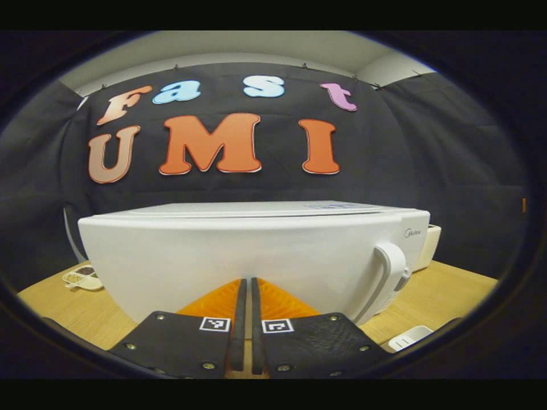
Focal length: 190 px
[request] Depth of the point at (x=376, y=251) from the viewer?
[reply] 152 mm
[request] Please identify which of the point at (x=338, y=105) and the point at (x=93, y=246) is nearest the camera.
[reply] The point at (x=93, y=246)
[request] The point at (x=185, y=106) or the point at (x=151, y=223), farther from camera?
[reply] The point at (x=185, y=106)
